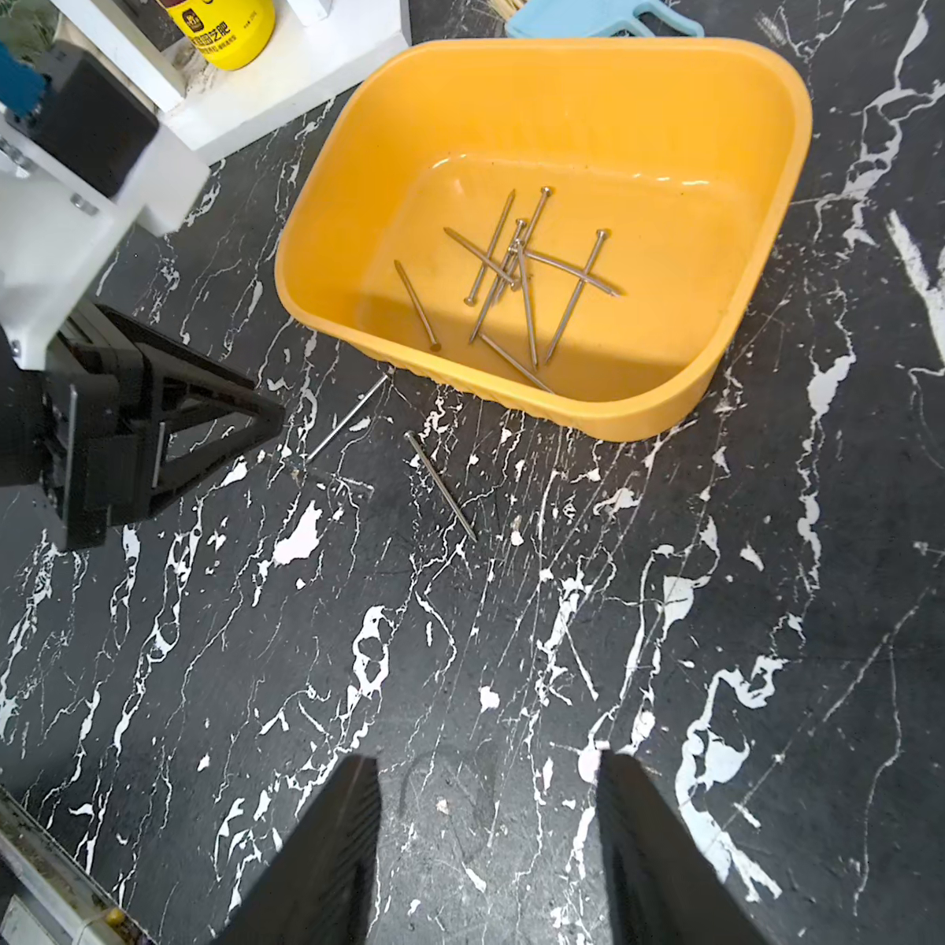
Operator: Work out how the tool tip must move in its own frame to touch the shallow yellow-orange plastic tub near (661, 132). Roughly is fine.
Robot: Right: 8 cm, up: 11 cm, forward: 25 cm
